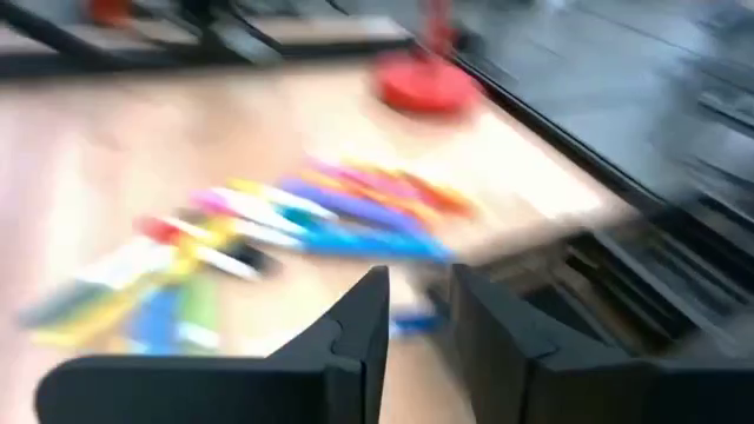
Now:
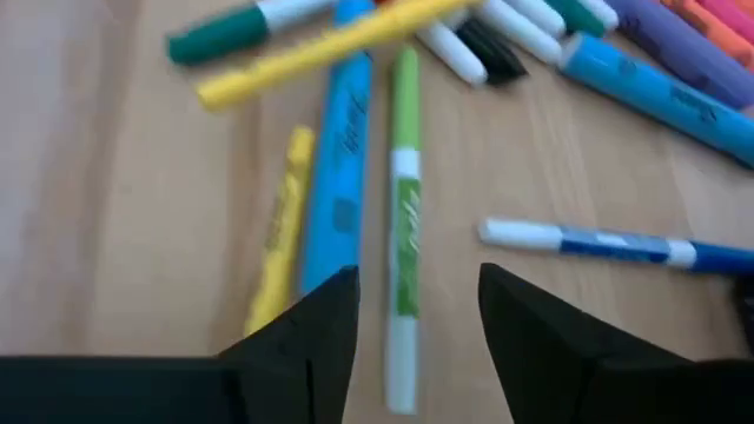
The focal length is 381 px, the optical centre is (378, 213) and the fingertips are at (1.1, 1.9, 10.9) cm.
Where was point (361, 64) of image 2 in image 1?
[173, 294]
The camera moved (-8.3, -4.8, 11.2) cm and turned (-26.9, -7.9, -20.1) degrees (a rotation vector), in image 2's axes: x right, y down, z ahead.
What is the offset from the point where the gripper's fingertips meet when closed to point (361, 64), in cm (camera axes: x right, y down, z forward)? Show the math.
Match in image 1: (173, 294)
Lens distortion: small
With the camera's turn undone = (173, 294) rotated by (26.9, 7.9, 20.1) degrees = (244, 49)
Shift in x = 244 - 361 = -117 px
Pixels from centre = 244 - 378 = -134 px
Depth = (focal length * move right - pixels from centre * move ahead) / shift = (381 * (-8.3) - (-134) * 11.2) / (-117) = (-3162.3 - (-1500.8)) / (-117) = -1661.5 / (-117) = 14.2 cm
Right of the camera = (x - centre x) * depth / focal length = (361 - 378) * 14.2 / 381 = -0.6 cm
Down from the camera = (y - centre y) * depth / focal length = (64 - 213) * 14.2 / 381 = -5.6 cm
Offset = (right, down, depth) - fingertips = (-0.6, -5.6, 14.2) - (1.1, 1.9, 10.9) = (-1.7, -7.5, 3.3) cm
Between the fingers? no
